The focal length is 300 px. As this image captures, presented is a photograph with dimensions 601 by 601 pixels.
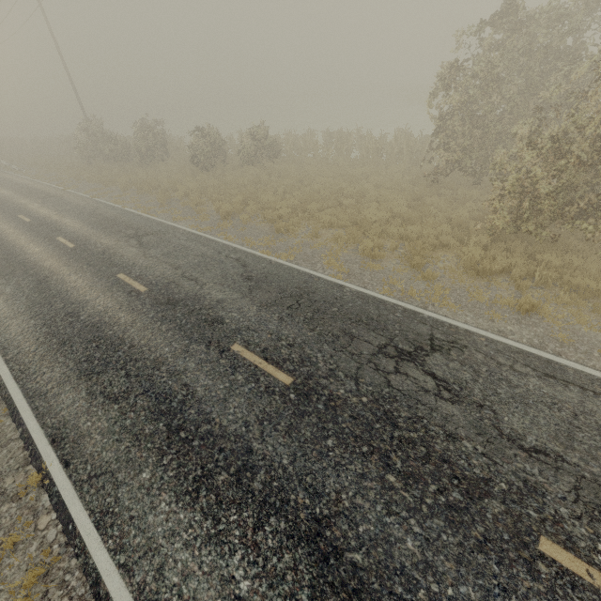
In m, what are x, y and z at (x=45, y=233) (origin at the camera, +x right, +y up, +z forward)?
(-11.67, 3.07, 13.75)

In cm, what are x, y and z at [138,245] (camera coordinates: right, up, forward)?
(-638, 217, 1184)

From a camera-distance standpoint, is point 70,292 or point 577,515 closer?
point 577,515

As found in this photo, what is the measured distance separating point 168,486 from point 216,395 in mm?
1636

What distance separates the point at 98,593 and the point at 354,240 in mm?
10385

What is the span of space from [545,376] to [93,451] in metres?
8.34

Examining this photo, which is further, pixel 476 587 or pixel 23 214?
pixel 23 214

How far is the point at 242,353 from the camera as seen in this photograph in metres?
6.68

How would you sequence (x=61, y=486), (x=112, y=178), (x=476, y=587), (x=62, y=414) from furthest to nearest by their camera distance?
(x=112, y=178)
(x=62, y=414)
(x=61, y=486)
(x=476, y=587)

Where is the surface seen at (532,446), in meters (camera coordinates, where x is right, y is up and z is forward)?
(3.57, -2.24, 4.62)

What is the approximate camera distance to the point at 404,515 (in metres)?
4.05

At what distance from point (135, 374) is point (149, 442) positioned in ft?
5.92

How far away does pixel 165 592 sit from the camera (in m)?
3.72

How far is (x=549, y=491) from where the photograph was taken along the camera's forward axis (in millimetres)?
4125

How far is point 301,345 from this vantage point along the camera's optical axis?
22.1 ft

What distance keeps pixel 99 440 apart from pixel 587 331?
10.3m

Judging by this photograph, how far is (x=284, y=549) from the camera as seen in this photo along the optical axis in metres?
3.90

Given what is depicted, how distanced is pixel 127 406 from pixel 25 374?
310 centimetres

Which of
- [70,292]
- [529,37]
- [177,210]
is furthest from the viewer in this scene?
[177,210]

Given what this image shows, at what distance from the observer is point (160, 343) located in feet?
23.6

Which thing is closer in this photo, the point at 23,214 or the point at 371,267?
the point at 371,267

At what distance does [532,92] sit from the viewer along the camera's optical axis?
36.5 feet
